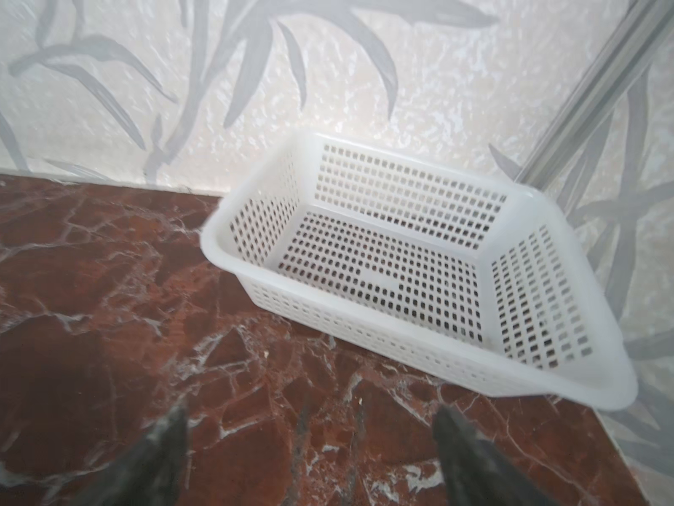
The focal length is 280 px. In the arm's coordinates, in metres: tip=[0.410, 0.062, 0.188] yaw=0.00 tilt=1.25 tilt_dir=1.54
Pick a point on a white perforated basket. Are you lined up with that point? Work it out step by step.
White perforated basket: at (394, 271)
Going straight down, the gripper lands at: (284, 498)
Offset right in the picture ~ 0.140 m
Offset up in the picture ~ 0.227 m
Picture right, in the arm's axes = (cos(yaw), sin(yaw)) = (cos(0.00), sin(0.00)) = (1.000, 0.000)
Picture up, in the arm's axes = (-sin(yaw), cos(yaw)) = (0.000, 1.000)
Move = offset right * picture right + offset up * picture up = 0.140 * (1.000, 0.000) + 0.227 * (0.000, 1.000) = (0.140, 0.227) m
New position = tip + move = (0.410, 0.062) + (0.140, 0.227) = (0.550, 0.289) m
Length of the move = sqrt(0.140**2 + 0.227**2) = 0.267 m
Lined up (within 0.02 m)? 0.267 >= 0.02, so no
